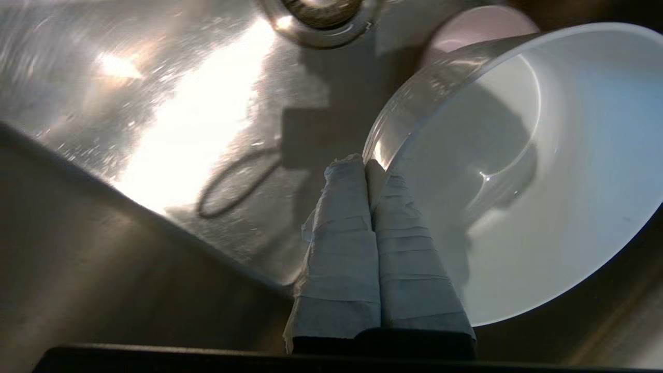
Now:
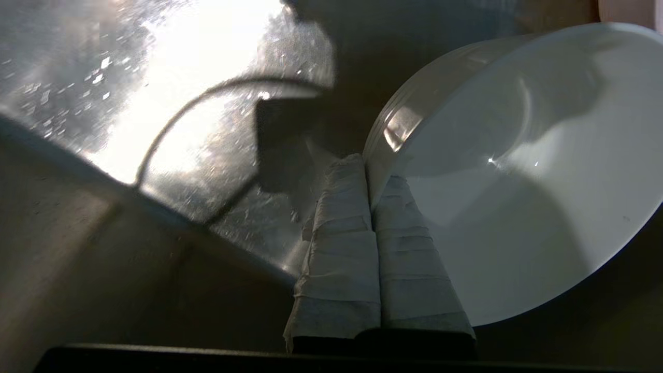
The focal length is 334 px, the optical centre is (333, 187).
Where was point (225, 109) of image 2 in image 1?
[217, 161]
